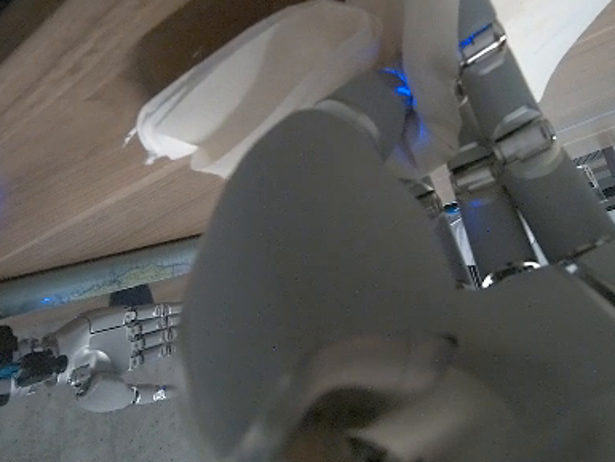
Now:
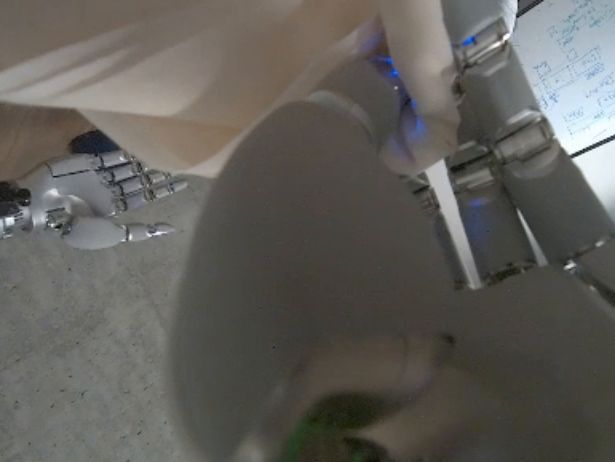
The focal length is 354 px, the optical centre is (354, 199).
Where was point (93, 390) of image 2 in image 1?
out of view
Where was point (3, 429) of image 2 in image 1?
out of view
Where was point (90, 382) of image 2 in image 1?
out of view
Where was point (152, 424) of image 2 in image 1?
out of view
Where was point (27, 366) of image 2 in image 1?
out of view
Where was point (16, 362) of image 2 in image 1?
out of view
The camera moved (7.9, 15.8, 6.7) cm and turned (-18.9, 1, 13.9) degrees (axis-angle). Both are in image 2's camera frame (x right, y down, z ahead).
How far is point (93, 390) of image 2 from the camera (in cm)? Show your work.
Same point in image 1: out of view, so can't triangulate
Estimated depth ≈ 82.8 cm
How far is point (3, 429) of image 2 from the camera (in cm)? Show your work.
Same point in image 1: out of view, so can't triangulate
Estimated depth ≈ 69.7 cm
